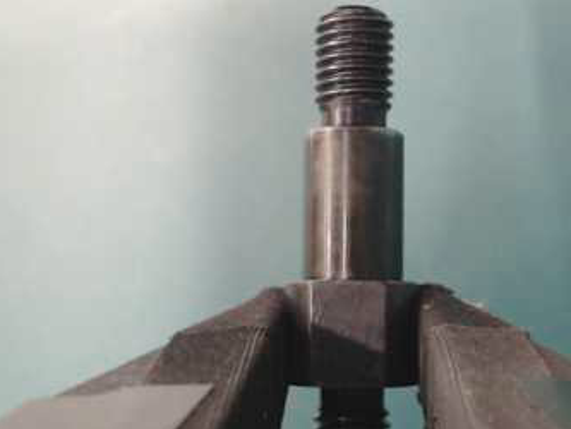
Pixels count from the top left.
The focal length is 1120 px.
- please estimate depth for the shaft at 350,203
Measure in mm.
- I'd say 154 millimetres.
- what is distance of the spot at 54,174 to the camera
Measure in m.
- Maybe 0.257 metres.
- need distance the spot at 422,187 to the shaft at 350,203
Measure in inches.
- Somewhere around 3.8 inches.
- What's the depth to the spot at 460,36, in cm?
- Estimated at 26.6 centimetres.
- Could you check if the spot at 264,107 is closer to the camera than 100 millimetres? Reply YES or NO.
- NO
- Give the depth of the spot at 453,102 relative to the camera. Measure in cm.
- 25.7 centimetres or so.
